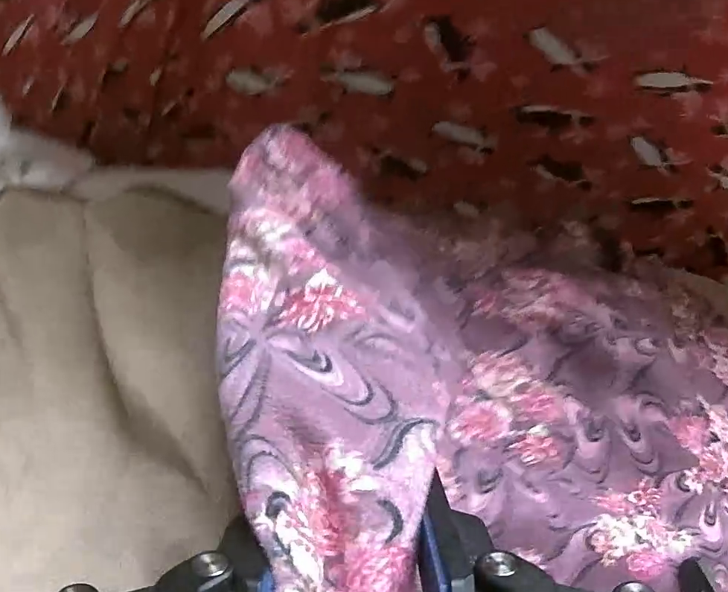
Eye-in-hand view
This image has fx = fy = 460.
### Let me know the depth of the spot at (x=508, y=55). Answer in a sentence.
Relative to the camera, the spot at (x=508, y=55) sits at a depth of 255mm.

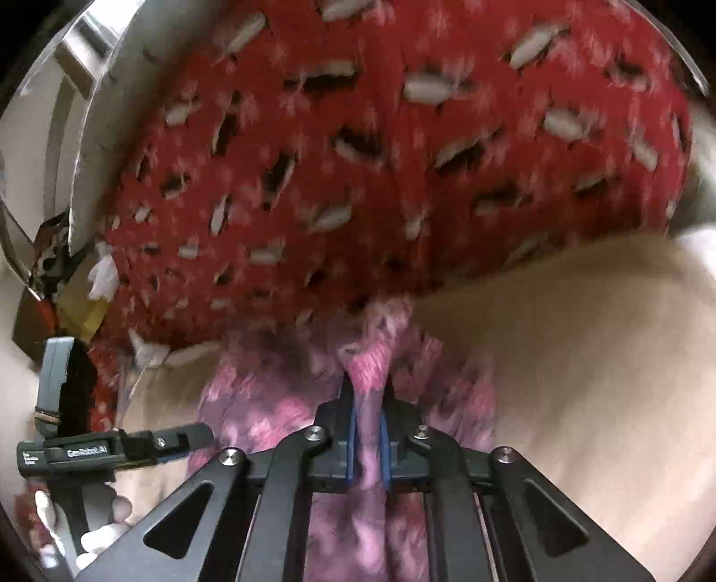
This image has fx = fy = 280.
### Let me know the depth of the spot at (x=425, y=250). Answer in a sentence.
Relative to the camera, the spot at (x=425, y=250) sits at a depth of 221mm.

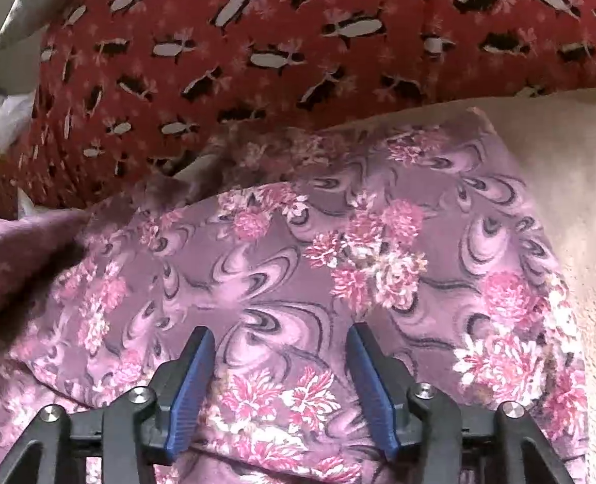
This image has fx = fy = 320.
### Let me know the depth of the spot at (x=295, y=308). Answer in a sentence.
Relative to the camera, the spot at (x=295, y=308) sits at a depth of 121mm.

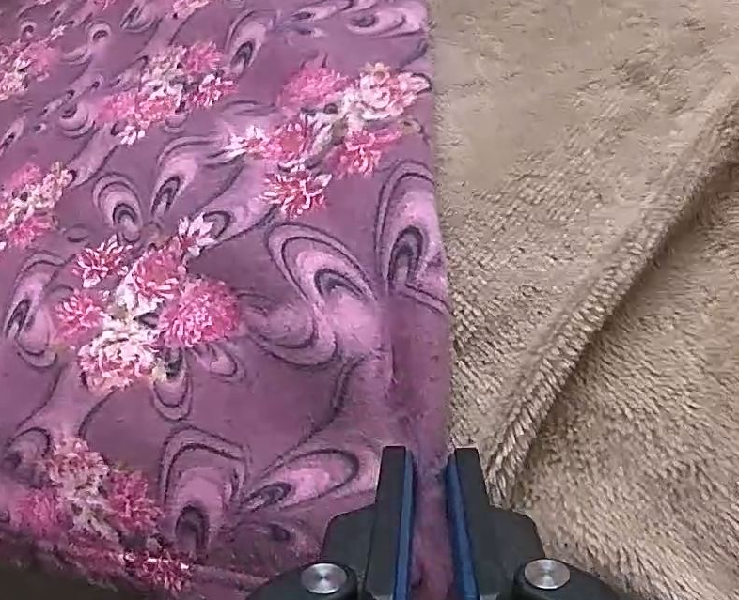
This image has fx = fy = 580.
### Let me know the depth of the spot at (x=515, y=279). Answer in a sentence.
Relative to the camera, the spot at (x=515, y=279) sits at a depth of 144mm.

